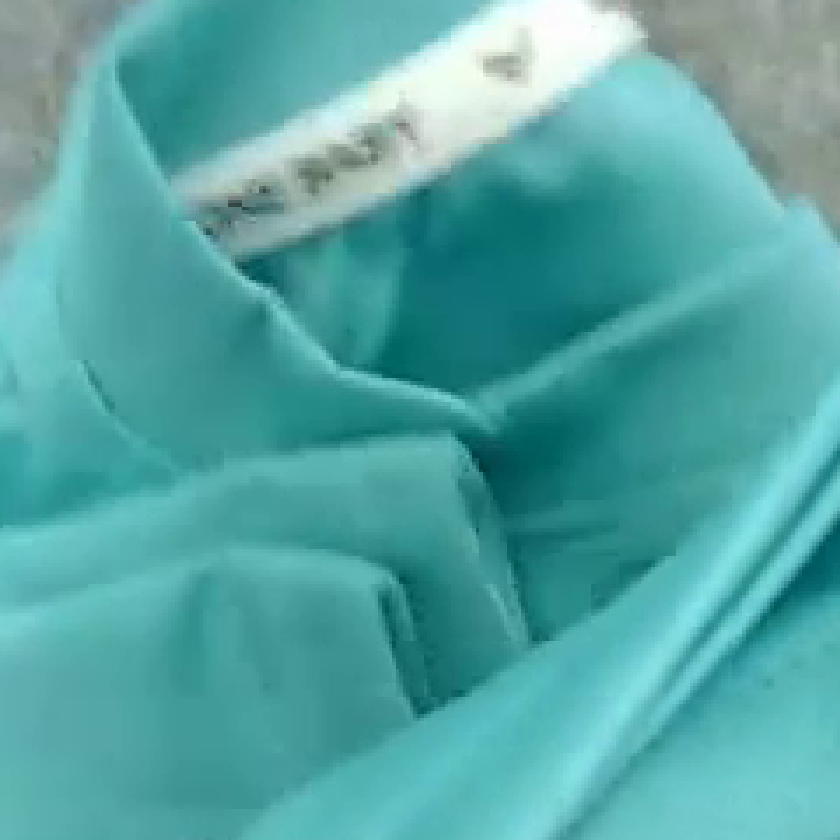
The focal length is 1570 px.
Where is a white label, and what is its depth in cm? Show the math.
Location: (460, 96)
Endpoints: (388, 70), (444, 171)
Size in pixels = √((444 - 388)² + (171 - 70)²) = 115 px
Physical size ≈ 1.1 cm
Depth = focal length · physical size / size in pixels = 1570 · 1.1 / 115 = 15.0 cm
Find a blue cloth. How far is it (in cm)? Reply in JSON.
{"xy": [327, 519], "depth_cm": 15.9}
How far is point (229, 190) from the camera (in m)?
0.15
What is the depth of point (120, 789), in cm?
15.8
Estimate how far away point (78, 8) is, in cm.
16.9
